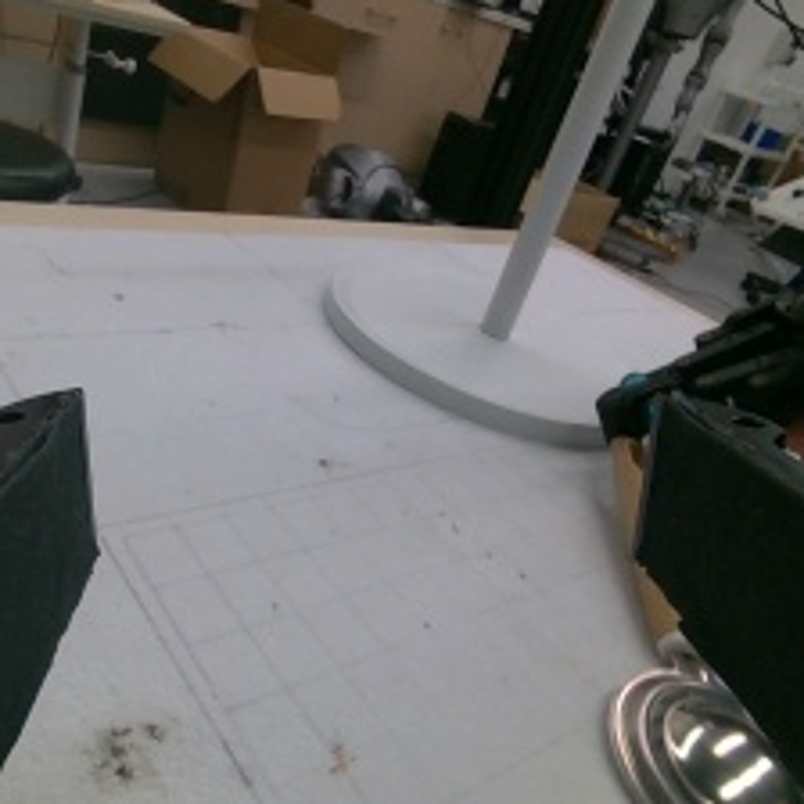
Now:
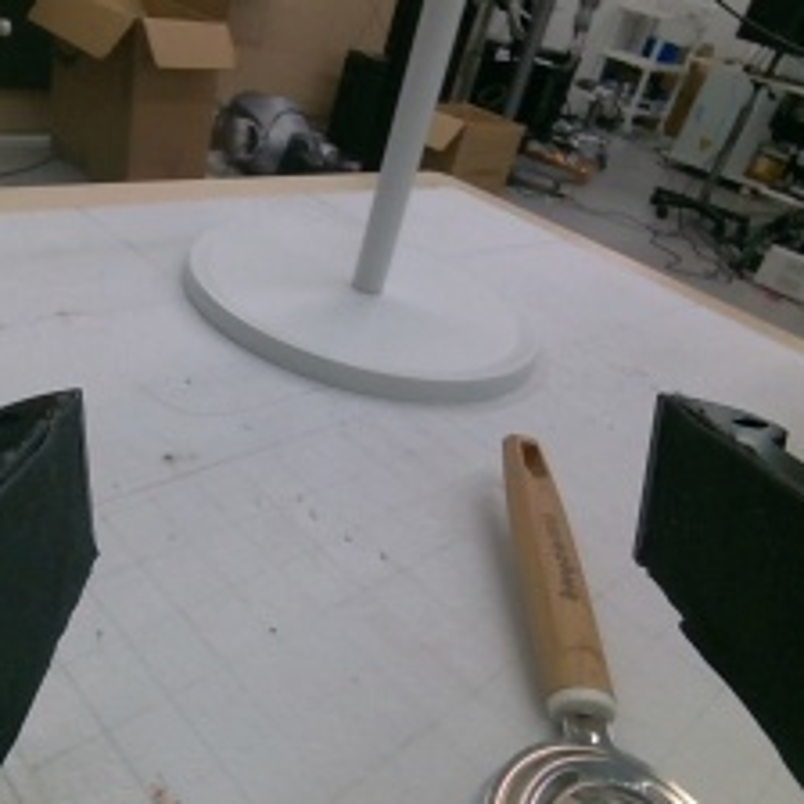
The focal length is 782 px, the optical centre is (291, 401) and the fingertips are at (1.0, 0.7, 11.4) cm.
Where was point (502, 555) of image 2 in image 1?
[632, 589]
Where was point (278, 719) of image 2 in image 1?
[437, 702]
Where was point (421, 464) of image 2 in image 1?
[552, 498]
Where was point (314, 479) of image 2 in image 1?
[454, 498]
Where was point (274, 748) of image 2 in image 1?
[436, 726]
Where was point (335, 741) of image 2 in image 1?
[490, 729]
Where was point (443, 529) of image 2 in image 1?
[576, 559]
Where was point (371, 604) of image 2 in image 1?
[514, 616]
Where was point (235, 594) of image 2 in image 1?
[391, 589]
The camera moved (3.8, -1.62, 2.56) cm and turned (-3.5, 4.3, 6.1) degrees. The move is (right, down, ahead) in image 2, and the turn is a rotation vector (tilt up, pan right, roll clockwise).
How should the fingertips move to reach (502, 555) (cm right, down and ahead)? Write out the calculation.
Match in image 1: (632, 589)
Lens distortion: small
With the camera's turn undone = (632, 589) rotated by (3.5, -4.3, -6.1) degrees = (576, 502)
Shift in x = 576 - 502 = 74 px
Pixels from centre = 576 - 291 = 285 px
Depth = (focal length * move right - pixels from centre * move ahead) / shift = (782 * 3.8 - 285 * 2.56) / 74 = (2971.6 - 729.6) / 74 = 2242 / 74 = 30.3 cm
Right of the camera = (x - centre x) * depth / focal length = (502 - 291) * 30.3 / 782 = 8.2 cm
Down from the camera = (y - centre y) * depth / focal length = (555 - 401) * 30.3 / 782 = 6.0 cm
Offset = (right, down, depth) - fingertips = (8.2, 6.0, 30.3) - (1.0, 0.7, 11.4) = (7.2, 5.3, 18.9) cm
Would closing now pinch that exact spot? no
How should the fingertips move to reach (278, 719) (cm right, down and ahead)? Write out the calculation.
Match in image 1: (437, 702)
Lens distortion: small
With the camera's turn undone = (437, 702) rotated by (3.5, -4.3, -6.1) degrees = (402, 632)
Shift in x = 402 - 278 = 124 px
Pixels from centre = 402 - 291 = 111 px
Depth = (focal length * move right - pixels from centre * move ahead) / shift = (782 * 3.8 - 111 * 2.56) / 124 = (2971.6 - 284.16) / 124 = 2687.44 / 124 = 21.7 cm
Right of the camera = (x - centre x) * depth / focal length = (278 - 291) * 21.7 / 782 = -0.4 cm
Down from the camera = (y - centre y) * depth / focal length = (719 - 401) * 21.7 / 782 = 8.8 cm
Offset = (right, down, depth) - fingertips = (-0.4, 8.8, 21.7) - (1.0, 0.7, 11.4) = (-1.4, 8.1, 10.3) cm
Would closing now pinch that exact spot? no
